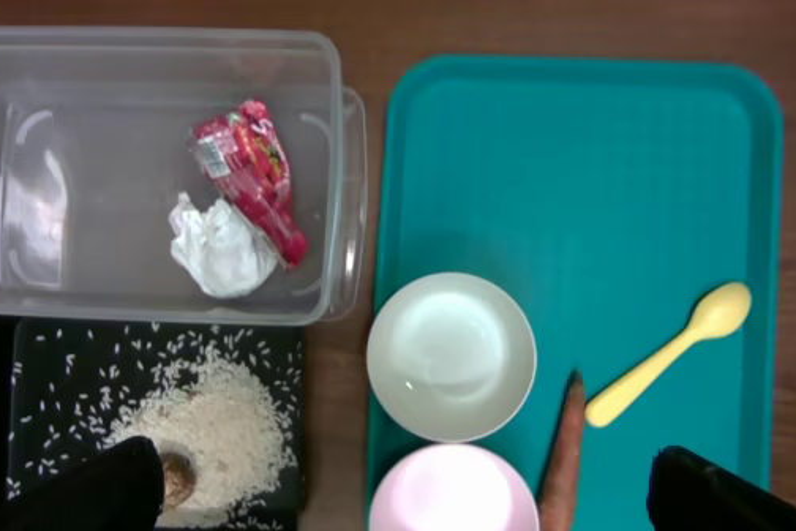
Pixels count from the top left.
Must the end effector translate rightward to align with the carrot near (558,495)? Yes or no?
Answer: yes
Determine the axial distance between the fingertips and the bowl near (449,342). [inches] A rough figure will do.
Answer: approximately 11 inches
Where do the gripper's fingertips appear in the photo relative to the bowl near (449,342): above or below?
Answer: below
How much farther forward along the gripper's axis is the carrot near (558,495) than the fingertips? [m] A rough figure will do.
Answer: approximately 0.20 metres
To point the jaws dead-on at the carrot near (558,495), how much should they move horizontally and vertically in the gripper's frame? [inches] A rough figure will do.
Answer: right: 4 inches, then down: 9 inches
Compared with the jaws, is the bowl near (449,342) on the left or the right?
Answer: right
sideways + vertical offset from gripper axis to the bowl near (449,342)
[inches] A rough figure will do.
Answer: right: 1 inch, then down: 6 inches
